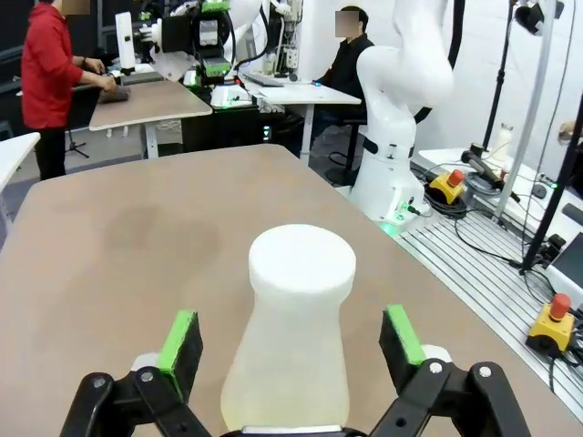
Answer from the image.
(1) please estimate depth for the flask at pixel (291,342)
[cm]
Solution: 15.0
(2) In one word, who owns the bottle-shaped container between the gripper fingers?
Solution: Unknown
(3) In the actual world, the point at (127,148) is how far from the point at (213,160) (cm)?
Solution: 290.1
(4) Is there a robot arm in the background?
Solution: Yes, there is a robot arm in the background.
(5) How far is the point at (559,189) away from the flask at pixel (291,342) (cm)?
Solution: 59.9
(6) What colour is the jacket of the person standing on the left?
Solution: The jacket is red.
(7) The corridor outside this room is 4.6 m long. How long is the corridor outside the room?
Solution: The corridor is 4.6 m long.
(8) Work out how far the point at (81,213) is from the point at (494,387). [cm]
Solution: 57.7
